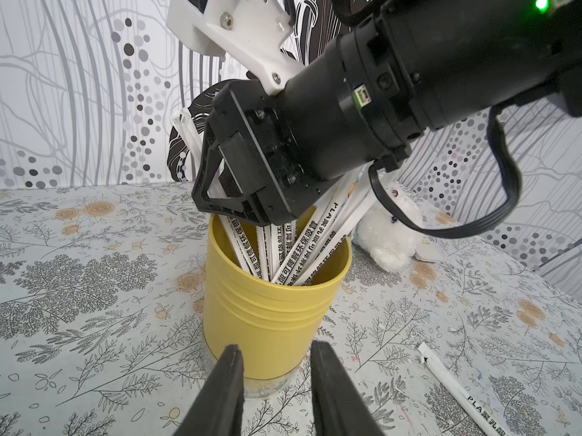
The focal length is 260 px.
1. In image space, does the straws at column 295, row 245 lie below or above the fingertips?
above
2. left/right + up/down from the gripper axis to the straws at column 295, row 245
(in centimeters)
2 right / 5 down
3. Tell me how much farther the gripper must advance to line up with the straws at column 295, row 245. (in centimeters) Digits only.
13
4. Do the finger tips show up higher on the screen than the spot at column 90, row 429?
yes
